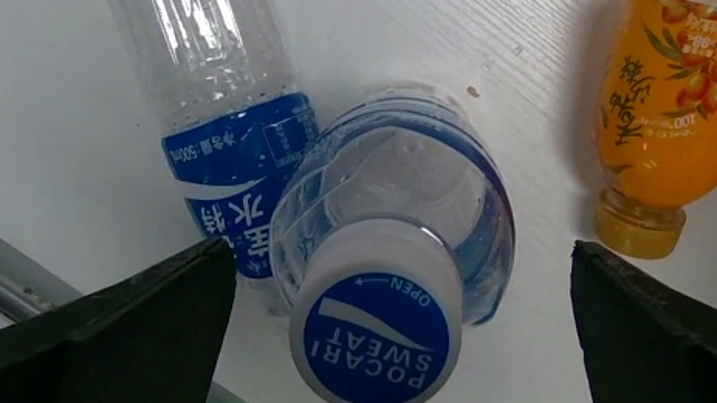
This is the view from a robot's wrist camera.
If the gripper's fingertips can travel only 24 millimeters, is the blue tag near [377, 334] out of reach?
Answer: yep
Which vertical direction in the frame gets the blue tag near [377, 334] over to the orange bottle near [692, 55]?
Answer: up
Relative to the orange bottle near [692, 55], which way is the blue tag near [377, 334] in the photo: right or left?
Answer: left
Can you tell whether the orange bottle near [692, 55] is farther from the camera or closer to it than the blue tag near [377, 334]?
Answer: farther
